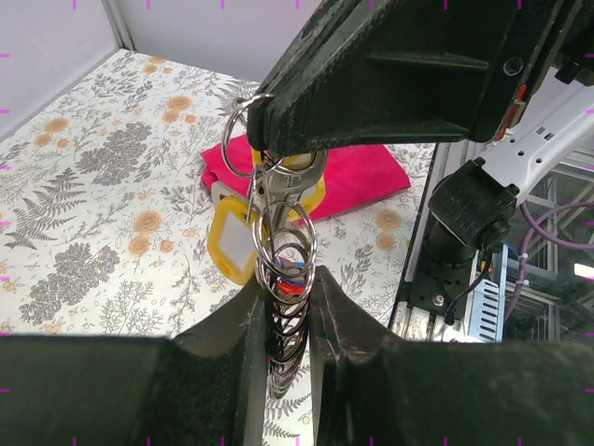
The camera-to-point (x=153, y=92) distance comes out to 72 centimetres.
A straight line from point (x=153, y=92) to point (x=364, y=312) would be 75 centimetres long.
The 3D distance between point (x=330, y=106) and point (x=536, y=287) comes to 116 centimetres.
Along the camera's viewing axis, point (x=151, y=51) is 84 centimetres out.
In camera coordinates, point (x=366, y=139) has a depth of 11 centimetres.
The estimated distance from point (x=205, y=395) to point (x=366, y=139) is 9 centimetres.
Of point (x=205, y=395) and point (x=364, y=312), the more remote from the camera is point (x=364, y=312).
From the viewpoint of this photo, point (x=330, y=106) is 10 centimetres away.
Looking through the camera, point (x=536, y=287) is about 102 centimetres away.
